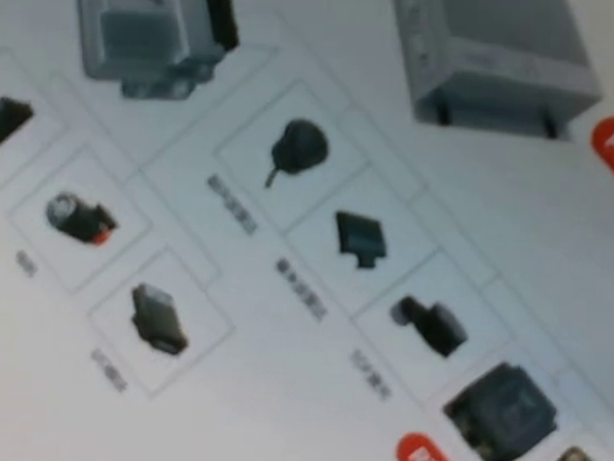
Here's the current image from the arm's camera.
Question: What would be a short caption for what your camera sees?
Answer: Blurry tilted chart of pictured parts

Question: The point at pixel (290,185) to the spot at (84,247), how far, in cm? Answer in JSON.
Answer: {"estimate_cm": 3.4}

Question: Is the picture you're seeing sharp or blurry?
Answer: It is blurry, with the small labels too fuzzy to read.

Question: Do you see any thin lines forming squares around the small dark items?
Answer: Yes, several of the small dark items sit inside thinly outlined squares.

